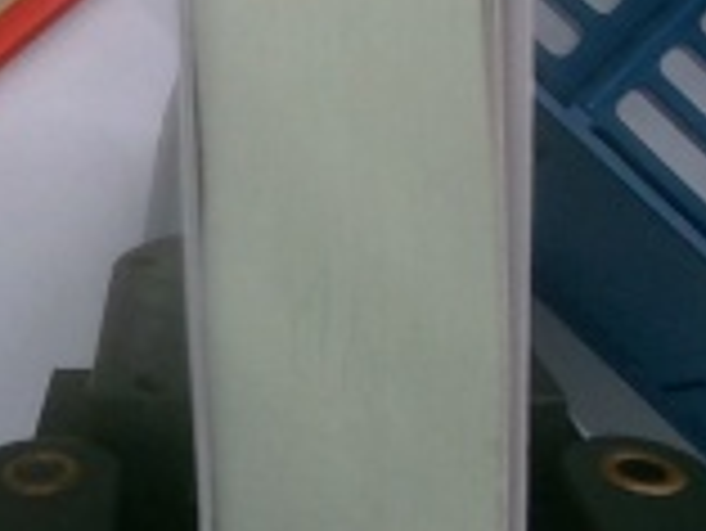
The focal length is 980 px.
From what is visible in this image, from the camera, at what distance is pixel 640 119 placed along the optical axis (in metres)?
0.35

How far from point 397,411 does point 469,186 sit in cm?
1.5

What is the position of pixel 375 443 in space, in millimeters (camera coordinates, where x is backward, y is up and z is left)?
(-64, -11, -1)

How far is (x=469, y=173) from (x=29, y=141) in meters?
0.27

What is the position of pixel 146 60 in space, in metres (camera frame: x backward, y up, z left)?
(-0.323, 0.069, 0.070)

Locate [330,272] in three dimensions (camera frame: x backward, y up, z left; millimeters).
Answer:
(-64, 0, 2)

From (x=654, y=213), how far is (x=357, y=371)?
0.671 ft

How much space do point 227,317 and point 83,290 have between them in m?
0.26

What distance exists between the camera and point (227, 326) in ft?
0.21

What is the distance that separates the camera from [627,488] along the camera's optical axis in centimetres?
7.8

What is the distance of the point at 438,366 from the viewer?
64 millimetres

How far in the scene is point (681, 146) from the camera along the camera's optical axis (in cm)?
35.6

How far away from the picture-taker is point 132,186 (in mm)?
314

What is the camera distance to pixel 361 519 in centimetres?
6.4

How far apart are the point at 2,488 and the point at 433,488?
3.2 centimetres

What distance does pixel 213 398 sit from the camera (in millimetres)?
63

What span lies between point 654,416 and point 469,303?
292mm

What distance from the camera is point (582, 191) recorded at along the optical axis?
0.880ft
